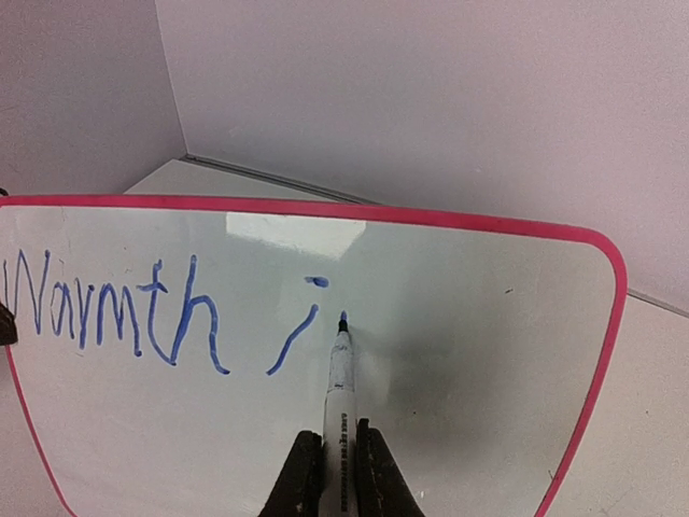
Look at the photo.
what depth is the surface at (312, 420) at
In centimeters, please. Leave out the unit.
14.9
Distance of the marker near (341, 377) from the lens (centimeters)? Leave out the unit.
11.5
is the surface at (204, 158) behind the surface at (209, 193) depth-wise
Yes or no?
Yes
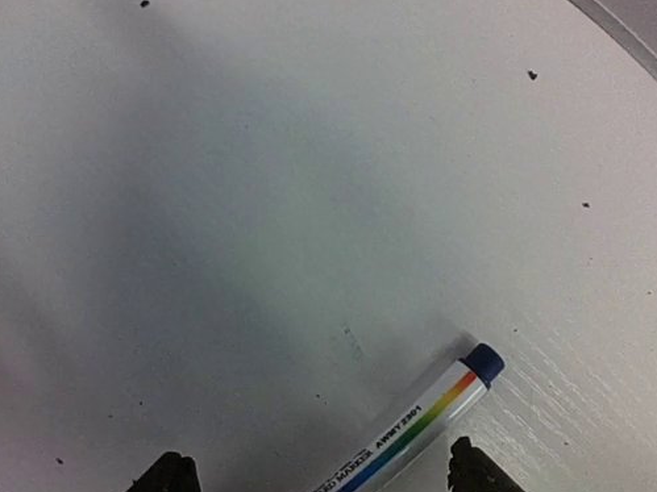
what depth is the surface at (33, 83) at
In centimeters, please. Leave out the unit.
12.3
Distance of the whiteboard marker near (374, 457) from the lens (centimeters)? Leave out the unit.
10.1
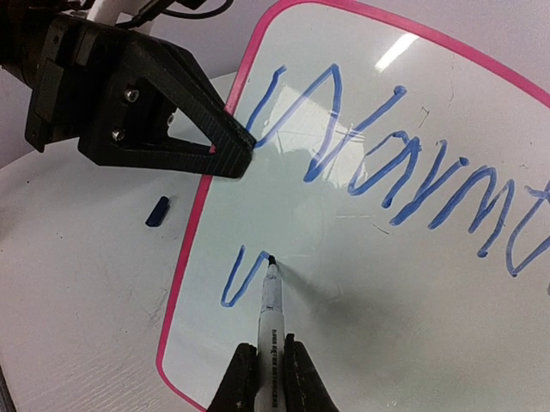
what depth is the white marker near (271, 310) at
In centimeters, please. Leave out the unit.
10.8
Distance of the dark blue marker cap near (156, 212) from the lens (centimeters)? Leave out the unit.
33.7
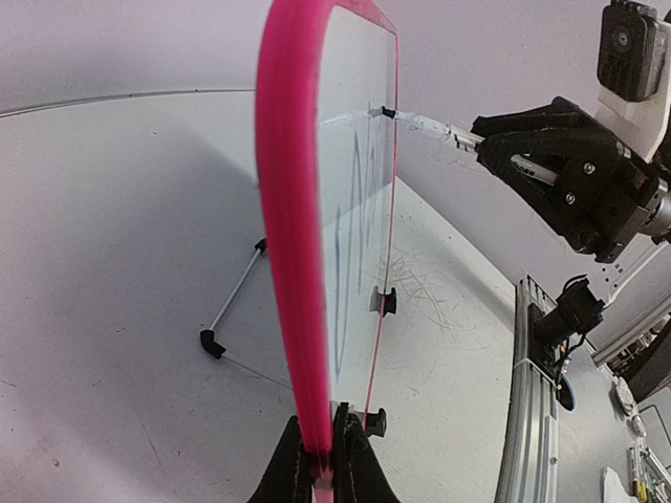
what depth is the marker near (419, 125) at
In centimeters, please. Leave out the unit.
15.6
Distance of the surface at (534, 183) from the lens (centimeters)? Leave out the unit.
17.0
